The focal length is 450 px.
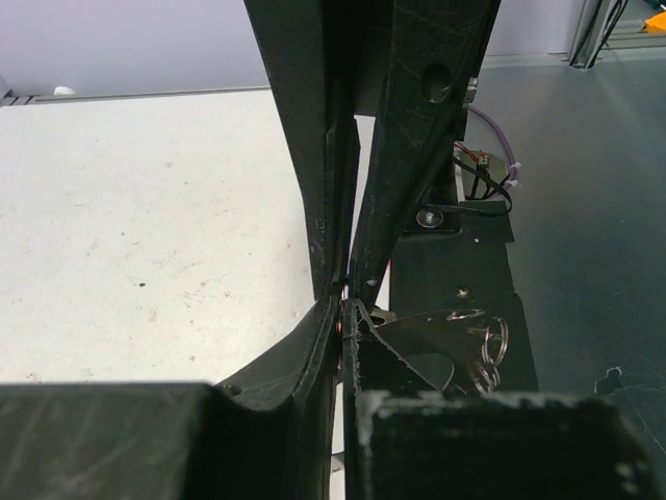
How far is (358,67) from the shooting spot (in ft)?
0.46

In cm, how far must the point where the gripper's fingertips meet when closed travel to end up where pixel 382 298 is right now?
32.2

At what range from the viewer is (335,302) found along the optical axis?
140mm

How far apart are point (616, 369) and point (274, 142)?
0.51 metres

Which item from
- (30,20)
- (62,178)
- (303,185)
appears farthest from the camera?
(30,20)

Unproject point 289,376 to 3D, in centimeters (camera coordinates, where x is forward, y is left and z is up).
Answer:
(8.3, 0.8, -2.3)

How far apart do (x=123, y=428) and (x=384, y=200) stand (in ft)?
0.35

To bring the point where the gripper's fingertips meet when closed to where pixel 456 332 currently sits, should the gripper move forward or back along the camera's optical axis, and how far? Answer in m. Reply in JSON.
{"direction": "forward", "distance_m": 0.276}

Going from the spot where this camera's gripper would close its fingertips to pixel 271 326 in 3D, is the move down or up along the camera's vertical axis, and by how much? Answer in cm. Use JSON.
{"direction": "down", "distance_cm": 5.9}

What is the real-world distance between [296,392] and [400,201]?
7.5cm

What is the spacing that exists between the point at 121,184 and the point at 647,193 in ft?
2.24

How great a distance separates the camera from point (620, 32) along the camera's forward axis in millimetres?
744

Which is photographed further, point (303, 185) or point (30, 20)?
point (30, 20)

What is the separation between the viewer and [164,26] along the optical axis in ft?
2.52

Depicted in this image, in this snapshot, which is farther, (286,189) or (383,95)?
(286,189)

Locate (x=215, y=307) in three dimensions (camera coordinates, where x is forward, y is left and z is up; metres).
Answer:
(0.488, 0.124, -0.062)

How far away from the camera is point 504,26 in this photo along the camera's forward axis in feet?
2.31

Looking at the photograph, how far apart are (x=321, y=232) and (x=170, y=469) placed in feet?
0.37

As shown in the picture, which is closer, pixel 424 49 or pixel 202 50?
pixel 424 49

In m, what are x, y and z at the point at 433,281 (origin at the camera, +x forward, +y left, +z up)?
(0.467, -0.106, -0.033)

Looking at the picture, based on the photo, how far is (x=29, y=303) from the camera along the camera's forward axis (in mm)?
528

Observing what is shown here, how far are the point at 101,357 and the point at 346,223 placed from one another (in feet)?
1.37

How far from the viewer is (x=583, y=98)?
638mm

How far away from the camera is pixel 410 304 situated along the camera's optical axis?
1.489ft

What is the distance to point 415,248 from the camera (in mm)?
499

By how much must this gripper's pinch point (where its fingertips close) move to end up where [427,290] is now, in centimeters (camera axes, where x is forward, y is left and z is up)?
(31.3, -9.5, -2.3)

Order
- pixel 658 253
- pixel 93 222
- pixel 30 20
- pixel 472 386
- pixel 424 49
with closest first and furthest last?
1. pixel 424 49
2. pixel 472 386
3. pixel 658 253
4. pixel 93 222
5. pixel 30 20
